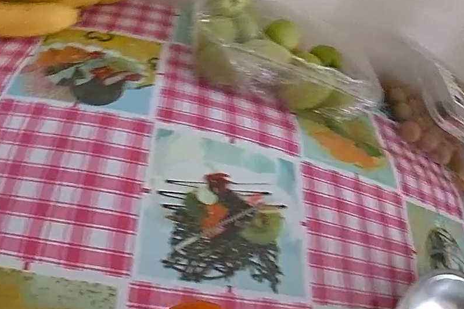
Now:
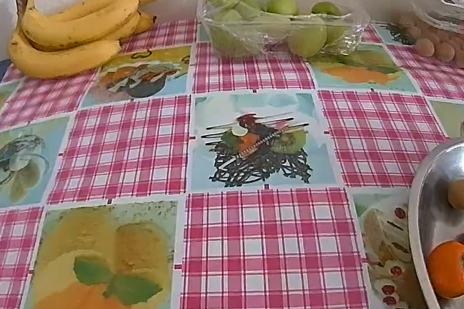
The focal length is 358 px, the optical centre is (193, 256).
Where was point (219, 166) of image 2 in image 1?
[176, 245]
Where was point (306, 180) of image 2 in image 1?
[274, 288]
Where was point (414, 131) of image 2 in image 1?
[386, 239]
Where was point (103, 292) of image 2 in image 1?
out of view
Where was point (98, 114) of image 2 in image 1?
[27, 112]
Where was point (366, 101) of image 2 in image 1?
[347, 188]
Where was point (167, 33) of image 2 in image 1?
[137, 16]
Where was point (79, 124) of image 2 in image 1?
out of view
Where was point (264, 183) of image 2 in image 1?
[227, 283]
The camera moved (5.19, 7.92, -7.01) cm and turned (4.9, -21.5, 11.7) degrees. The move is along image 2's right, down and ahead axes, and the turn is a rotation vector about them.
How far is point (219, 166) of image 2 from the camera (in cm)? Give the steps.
Match in image 1: (176, 245)
Lens distortion: small
With the camera's turn undone = (176, 245) rotated by (-4.9, 21.5, -11.7) degrees = (315, 266)
Shift in y = 266 - 166 = 100 px
Pixels from centre = 266 - 256 = 10 px
Depth = (focal length × move down - pixels from centre × move ahead) / shift = (358 × 7.92 - 10 × (-7.01)) / 100 = (2835.36 - (-70.1)) / 100 = 2905.46 / 100 = 29.1 cm
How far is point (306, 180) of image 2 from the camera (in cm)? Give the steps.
Match in image 1: (274, 288)
Lens distortion: too large to triangulate
Estimated depth ≈ 26.5 cm
